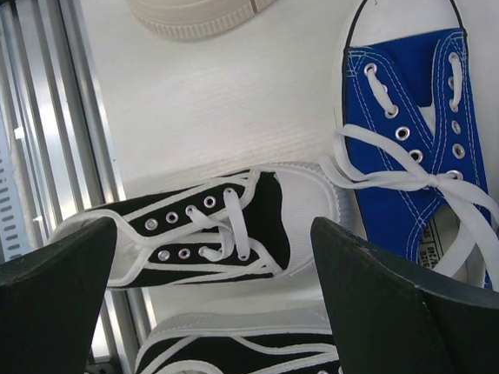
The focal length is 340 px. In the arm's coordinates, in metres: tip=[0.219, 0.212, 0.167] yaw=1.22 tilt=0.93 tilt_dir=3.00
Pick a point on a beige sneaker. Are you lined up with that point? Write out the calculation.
Beige sneaker: at (182, 3)
Spot straight below the gripper: (252, 211)
Error right in the image ≈ -0.059 m
Error up in the image ≈ 0.167 m
Image right, in the arm's axes = (cos(yaw), sin(yaw)) = (cos(1.22), sin(1.22)) = (0.344, 0.939)
Image up, in the arm's axes = (-sin(yaw), cos(yaw)) = (-0.939, 0.344)
Move = error right × image right + error up × image up = -0.059 × (0.344, 0.939) + 0.167 × (-0.939, 0.344) = (-0.177, 0.002) m
New position = tip + move = (0.219, 0.212) + (-0.177, 0.002) = (0.042, 0.214) m
Length of the move = √((-0.177)² + 0.002²) = 0.177 m
Lined up (within 0.02 m)? 0.177 ≥ 0.02, so no
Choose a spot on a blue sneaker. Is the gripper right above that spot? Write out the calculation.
Blue sneaker: at (407, 143)
Spot straight below the gripper: (252, 211)
Error right in the image ≈ 0.103 m
Error up in the image ≈ 0.047 m
Image right, in the arm's axes = (cos(yaw), sin(yaw)) = (cos(1.22), sin(1.22)) = (0.344, 0.939)
Image up, in the arm's axes = (-sin(yaw), cos(yaw)) = (-0.939, 0.344)
Move = error right × image right + error up × image up = 0.103 × (0.344, 0.939) + 0.047 × (-0.939, 0.344) = (-0.009, 0.113) m
New position = tip + move = (0.219, 0.212) + (-0.009, 0.113) = (0.210, 0.325) m
Length of the move = √((-0.009)² + 0.113²) = 0.113 m
Lined up (within 0.02 m)? 0.113 ≥ 0.02, so no
